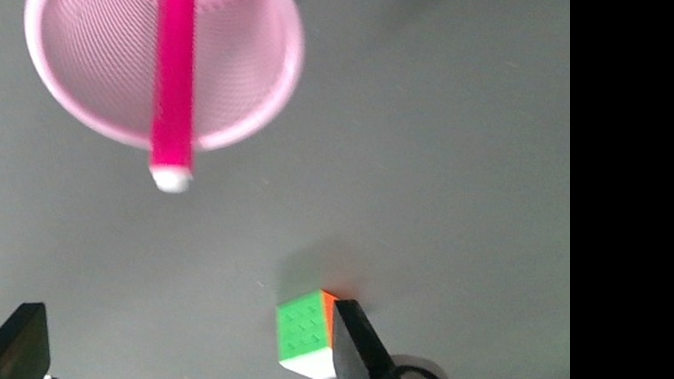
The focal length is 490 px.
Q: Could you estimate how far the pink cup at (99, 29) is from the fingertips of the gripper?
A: about 4.8 inches
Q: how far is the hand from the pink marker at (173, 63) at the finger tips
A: about 3.6 inches
